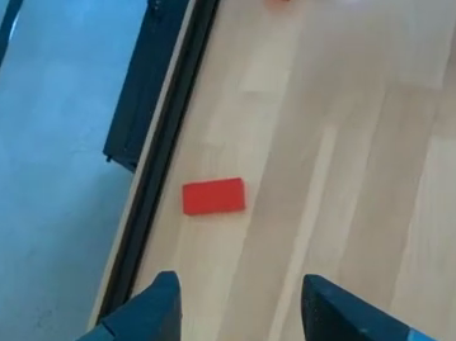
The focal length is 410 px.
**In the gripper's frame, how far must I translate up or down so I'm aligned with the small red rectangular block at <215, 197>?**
Down: 5.9 cm.

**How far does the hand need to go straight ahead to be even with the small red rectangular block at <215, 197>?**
Approximately 29.4 cm.

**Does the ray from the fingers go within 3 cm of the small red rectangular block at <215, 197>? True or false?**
False.

